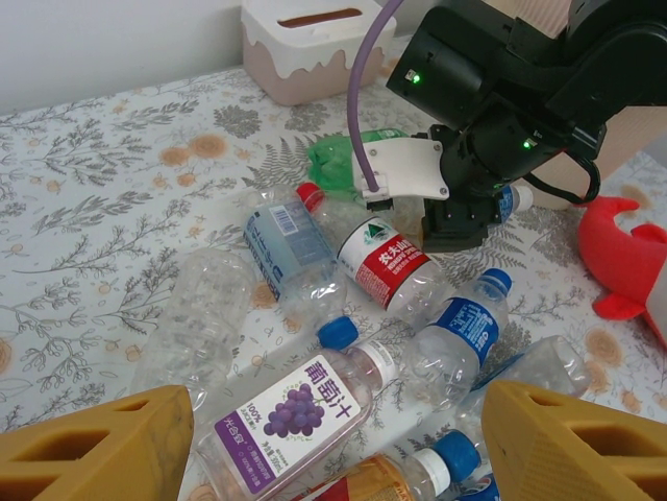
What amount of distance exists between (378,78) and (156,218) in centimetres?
40.4

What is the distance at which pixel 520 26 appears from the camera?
0.812 ft

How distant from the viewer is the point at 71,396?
0.307 meters

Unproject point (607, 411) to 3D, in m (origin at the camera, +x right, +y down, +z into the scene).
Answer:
(0.050, 0.029, 0.073)

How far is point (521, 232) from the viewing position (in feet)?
1.633

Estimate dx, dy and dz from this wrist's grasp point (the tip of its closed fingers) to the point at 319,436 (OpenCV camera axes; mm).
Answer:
(-9, 95, 193)

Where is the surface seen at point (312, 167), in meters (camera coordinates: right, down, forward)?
(-0.019, -0.092, 0.454)

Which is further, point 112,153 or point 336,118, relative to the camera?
point 336,118

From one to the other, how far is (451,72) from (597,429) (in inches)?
9.11

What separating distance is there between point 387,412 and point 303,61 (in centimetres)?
40.3

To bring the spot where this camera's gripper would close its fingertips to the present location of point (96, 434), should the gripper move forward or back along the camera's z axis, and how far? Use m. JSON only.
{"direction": "back", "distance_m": 0.023}

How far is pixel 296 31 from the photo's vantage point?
0.497 meters

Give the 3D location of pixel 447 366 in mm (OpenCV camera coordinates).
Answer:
(92, 90, 318)

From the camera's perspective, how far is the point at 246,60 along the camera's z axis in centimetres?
55.1

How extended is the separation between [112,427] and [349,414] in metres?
0.248

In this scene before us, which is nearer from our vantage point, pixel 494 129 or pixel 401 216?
pixel 494 129

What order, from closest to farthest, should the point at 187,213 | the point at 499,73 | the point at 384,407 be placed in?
the point at 499,73 → the point at 384,407 → the point at 187,213

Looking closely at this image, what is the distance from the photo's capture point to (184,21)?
53.0 cm

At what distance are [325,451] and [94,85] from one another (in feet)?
1.711

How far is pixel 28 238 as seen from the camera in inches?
14.64

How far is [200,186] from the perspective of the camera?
443 millimetres

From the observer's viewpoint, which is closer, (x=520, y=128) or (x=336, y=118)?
(x=520, y=128)

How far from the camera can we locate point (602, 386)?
0.398 m

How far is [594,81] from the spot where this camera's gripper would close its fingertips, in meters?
0.219

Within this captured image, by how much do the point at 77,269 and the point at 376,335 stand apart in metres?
0.277

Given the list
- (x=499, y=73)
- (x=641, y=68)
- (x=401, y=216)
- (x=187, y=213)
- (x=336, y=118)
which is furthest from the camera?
(x=336, y=118)

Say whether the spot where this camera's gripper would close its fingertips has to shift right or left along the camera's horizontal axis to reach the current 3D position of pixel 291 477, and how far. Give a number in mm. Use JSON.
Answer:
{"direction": "left", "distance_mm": 27}
